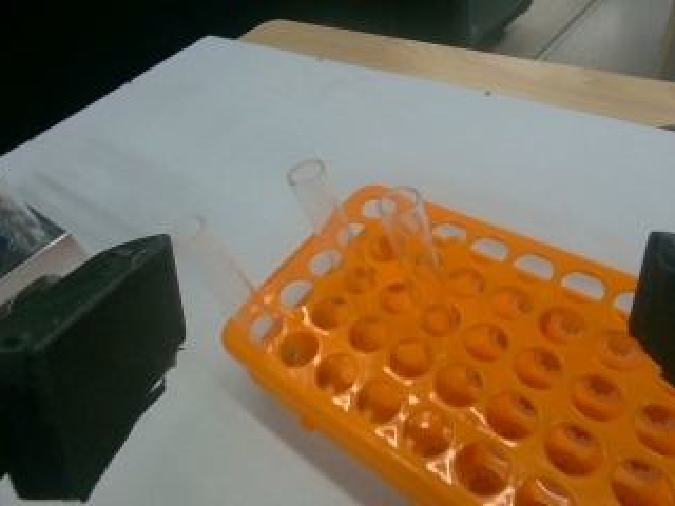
[INFO] point (541, 169) distance from lens (cm): 31.2
[INFO] nearer item, the orange rack at (517, 391) vs point (403, 146): orange rack at (517, 391)
[INFO] point (66, 55) camera range (cm): 65.7
